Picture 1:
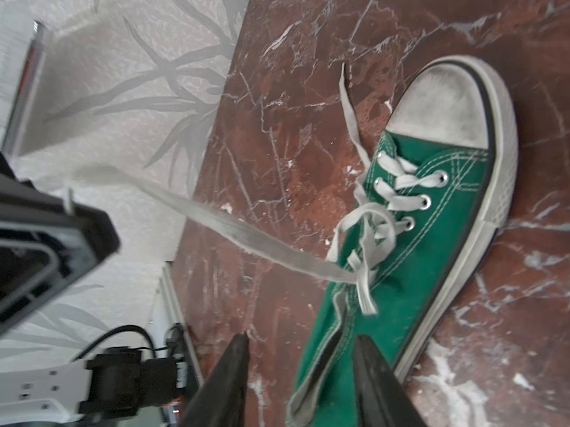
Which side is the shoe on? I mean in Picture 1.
right
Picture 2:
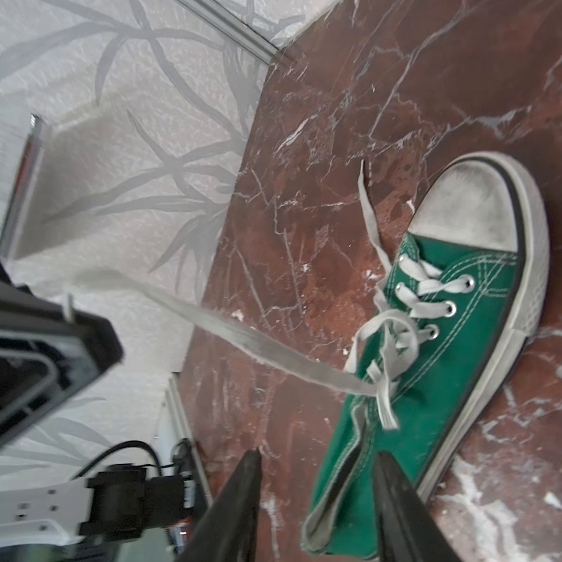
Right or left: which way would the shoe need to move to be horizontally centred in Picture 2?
left
